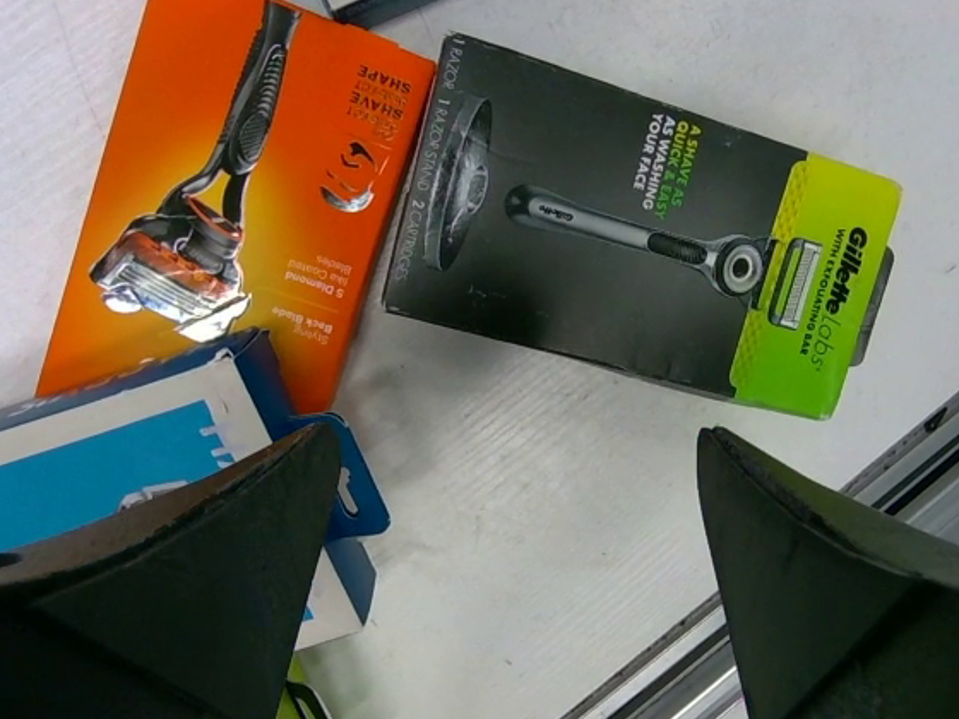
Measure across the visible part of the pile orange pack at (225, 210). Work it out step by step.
Real size ≈ 9.9 cm
Edges: (98, 173), (375, 254)
Size in pixels = √((375 − 98)² + (254 − 173)²) = 289 px
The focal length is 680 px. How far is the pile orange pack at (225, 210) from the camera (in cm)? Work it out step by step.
Depth = focal length × real size ÷ size in pixels = 680 × 9.9 ÷ 289 = 23.3 cm
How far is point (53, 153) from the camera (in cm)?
25.2
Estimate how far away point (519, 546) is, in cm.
31.0
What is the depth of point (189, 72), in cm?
23.4
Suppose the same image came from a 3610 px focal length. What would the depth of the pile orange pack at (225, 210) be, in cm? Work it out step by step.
Depth = focal length × real size ÷ size in pixels = 3610 × 9.9 ÷ 289 = 123.7 cm
